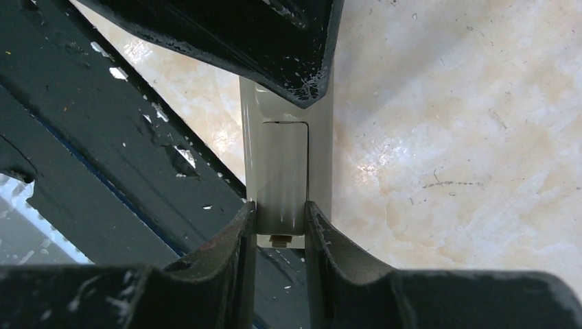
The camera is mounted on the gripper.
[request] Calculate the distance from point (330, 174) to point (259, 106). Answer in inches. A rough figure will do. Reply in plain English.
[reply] Straight-line distance, point (330, 174) to point (259, 106): 2in.
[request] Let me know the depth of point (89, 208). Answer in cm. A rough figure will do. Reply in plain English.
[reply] Point (89, 208) sits 19cm from the camera.
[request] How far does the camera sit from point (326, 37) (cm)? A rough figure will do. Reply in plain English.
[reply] Point (326, 37) lies at roughly 9cm from the camera.
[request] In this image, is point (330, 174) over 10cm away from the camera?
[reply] yes
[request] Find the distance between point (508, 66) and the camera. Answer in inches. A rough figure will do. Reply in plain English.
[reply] Point (508, 66) is at a depth of 6in.
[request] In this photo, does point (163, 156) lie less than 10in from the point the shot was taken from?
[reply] yes
